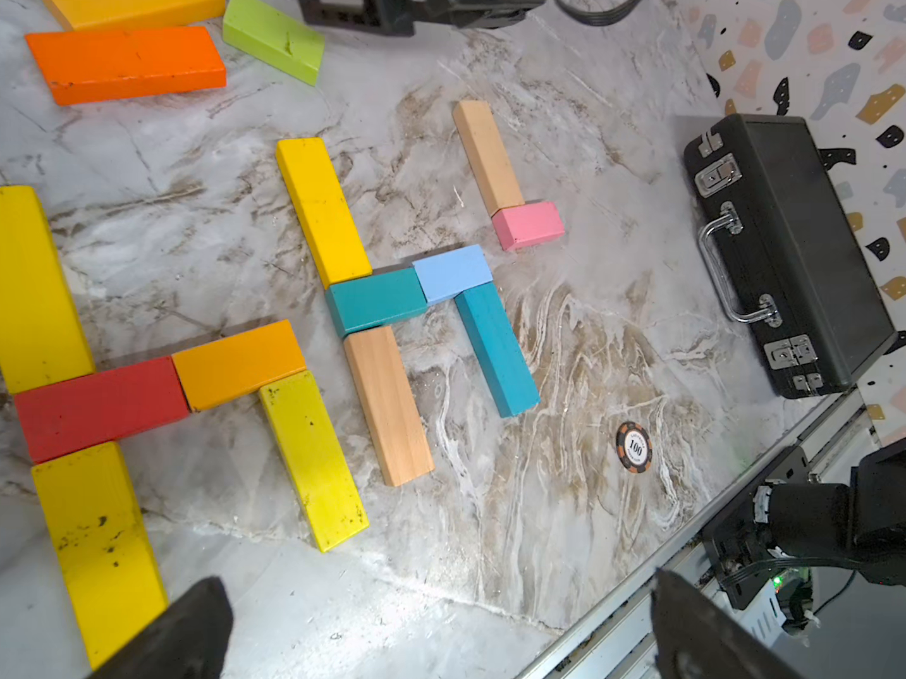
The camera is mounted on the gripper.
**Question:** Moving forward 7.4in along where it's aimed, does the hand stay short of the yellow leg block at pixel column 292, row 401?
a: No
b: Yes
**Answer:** a: No

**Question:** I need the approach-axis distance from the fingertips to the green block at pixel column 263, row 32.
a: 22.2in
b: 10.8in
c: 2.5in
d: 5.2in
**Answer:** b: 10.8in

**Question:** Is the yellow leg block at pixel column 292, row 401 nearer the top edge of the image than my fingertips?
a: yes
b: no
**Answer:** a: yes

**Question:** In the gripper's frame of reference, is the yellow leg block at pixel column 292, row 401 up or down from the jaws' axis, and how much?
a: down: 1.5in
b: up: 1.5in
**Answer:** a: down: 1.5in

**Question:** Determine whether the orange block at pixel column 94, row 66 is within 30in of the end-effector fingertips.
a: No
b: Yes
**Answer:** b: Yes

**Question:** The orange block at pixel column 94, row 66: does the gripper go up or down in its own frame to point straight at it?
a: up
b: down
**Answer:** a: up

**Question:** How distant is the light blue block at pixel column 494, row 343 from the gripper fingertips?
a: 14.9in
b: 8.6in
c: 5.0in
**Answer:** b: 8.6in

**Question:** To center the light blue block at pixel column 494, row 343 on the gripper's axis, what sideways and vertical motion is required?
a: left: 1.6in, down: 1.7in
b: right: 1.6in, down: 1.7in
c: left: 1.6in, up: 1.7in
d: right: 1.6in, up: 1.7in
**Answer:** b: right: 1.6in, down: 1.7in

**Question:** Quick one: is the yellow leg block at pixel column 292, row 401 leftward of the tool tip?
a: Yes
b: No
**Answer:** a: Yes

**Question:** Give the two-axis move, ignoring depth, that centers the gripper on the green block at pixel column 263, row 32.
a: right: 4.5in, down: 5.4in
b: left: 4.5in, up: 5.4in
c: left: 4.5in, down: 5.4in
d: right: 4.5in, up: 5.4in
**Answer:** b: left: 4.5in, up: 5.4in

